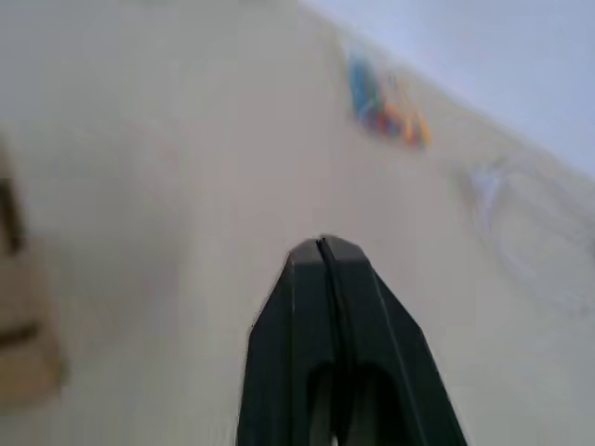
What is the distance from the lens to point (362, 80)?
1.392ft

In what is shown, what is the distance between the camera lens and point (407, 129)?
38.6 cm

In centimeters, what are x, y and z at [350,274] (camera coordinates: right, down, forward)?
(1.1, 1.0, 7.0)

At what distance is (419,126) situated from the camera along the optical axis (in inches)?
15.63

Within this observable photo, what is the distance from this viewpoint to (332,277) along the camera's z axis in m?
0.070

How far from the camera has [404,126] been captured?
386mm

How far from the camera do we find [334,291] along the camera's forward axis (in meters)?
0.068

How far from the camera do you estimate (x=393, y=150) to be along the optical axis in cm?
35.1

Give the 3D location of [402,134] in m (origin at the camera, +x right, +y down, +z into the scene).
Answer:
(0.115, -0.093, 0.375)

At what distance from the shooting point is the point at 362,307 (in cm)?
6.4

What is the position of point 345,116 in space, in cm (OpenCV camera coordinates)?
(5.5, -10.7, 36.4)

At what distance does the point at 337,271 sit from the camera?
0.071 meters

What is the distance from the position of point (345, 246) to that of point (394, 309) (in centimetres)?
1.9
